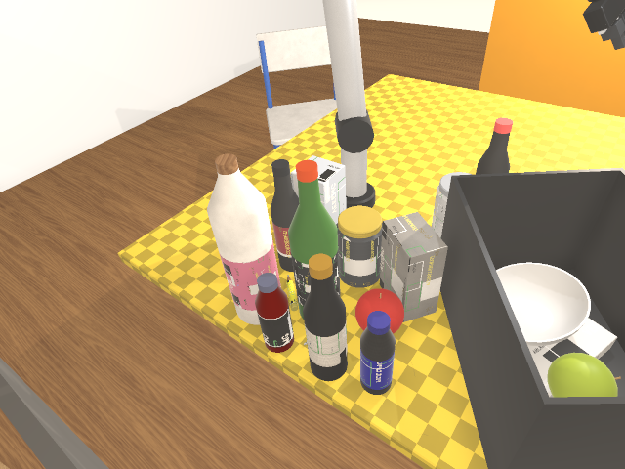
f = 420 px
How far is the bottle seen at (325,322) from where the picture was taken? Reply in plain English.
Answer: From where the picture was taken, the bottle seen at (325,322) is about 56.3cm away.
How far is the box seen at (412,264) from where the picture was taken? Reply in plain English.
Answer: From where the picture was taken, the box seen at (412,264) is about 63.8cm away.
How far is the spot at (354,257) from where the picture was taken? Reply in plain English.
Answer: From where the picture was taken, the spot at (354,257) is about 74.0cm away.
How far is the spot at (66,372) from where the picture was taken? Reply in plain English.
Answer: From where the picture was taken, the spot at (66,372) is about 169.4cm away.
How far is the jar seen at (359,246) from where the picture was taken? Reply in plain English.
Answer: From where the picture was taken, the jar seen at (359,246) is about 72.1cm away.
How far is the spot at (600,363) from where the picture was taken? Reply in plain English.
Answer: From where the picture was taken, the spot at (600,363) is about 53.1cm away.
